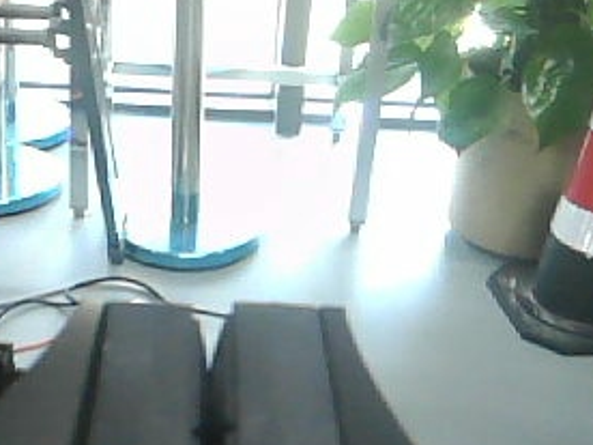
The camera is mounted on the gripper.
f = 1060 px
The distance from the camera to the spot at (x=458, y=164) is 2.095 m.
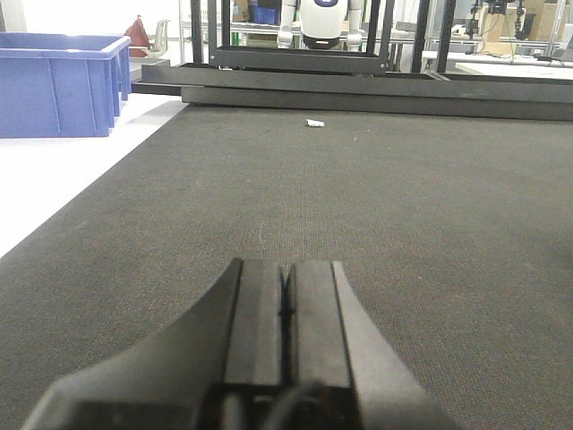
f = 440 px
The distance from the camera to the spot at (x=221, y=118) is 0.887 m.
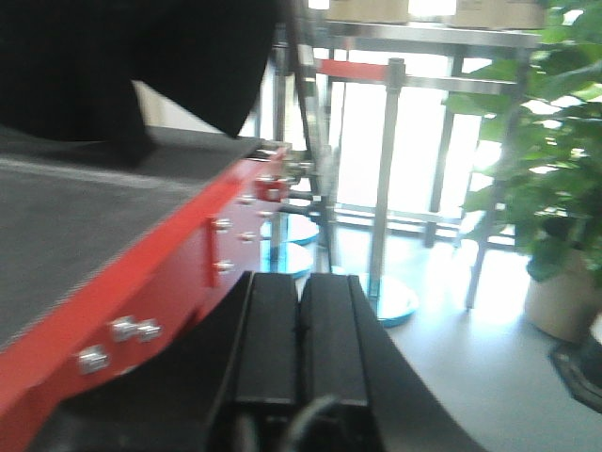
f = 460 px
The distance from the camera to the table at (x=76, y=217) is 0.480 m.
